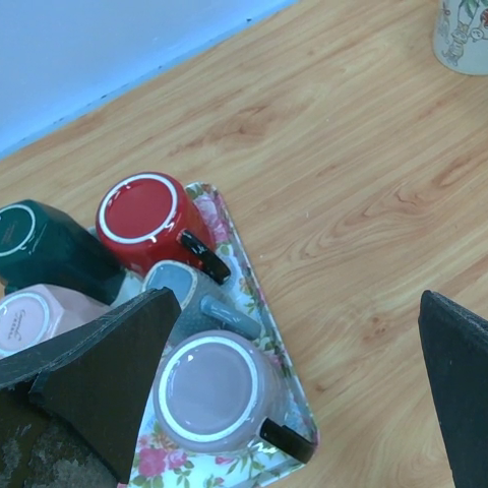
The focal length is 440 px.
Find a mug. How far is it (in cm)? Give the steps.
Pixel: (220, 388)
Edges: (230, 451), (241, 336)
Span in pixels = √((241 - 230)² + (451 - 336)²) = 116 px
Actual span ≈ 7.6 cm
Distance = focal length · actual span / span in pixels = 440 · 7.6 / 116 = 28.8 cm
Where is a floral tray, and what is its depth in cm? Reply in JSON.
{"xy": [166, 467], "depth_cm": 36.1}
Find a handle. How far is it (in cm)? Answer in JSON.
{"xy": [217, 269], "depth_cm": 39.2}
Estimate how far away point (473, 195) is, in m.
0.44
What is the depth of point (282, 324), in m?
0.41
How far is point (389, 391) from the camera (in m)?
0.37
